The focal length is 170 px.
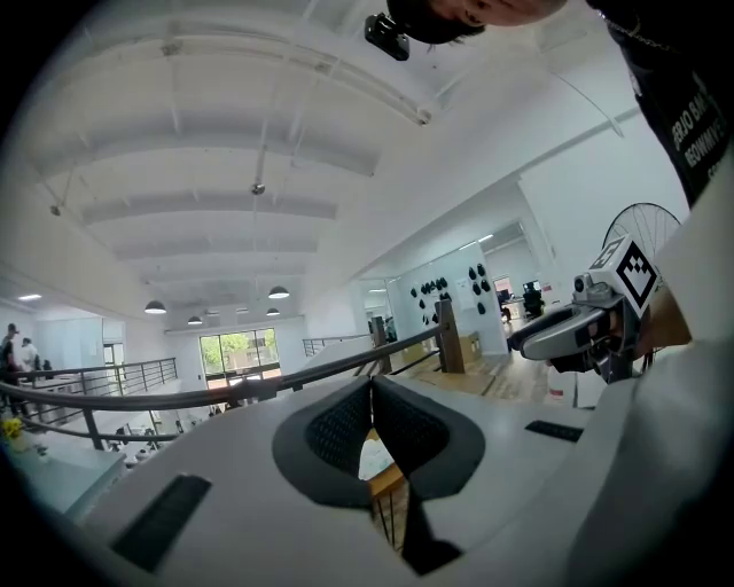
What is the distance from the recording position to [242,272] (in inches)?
184.41

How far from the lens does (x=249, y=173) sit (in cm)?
206.7

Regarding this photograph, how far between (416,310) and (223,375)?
7.00 meters

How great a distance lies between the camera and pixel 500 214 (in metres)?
2.08

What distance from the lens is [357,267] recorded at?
10.428 ft

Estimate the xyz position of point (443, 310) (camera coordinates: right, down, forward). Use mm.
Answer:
(833, 202, 1842)

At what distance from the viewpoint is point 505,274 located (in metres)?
5.44

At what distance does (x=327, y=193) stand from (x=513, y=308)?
6.86 meters

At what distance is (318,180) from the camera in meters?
2.65

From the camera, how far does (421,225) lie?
6.370 ft

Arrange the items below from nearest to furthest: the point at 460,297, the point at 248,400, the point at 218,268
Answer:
the point at 248,400, the point at 460,297, the point at 218,268

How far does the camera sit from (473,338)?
10.073ft

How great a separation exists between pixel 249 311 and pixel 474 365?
6.52 metres

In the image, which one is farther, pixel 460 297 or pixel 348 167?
pixel 460 297

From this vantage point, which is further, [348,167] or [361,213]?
[361,213]

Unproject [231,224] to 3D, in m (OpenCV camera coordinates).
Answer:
(-2.905, -1.440, 2.959)

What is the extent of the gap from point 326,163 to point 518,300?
6737mm
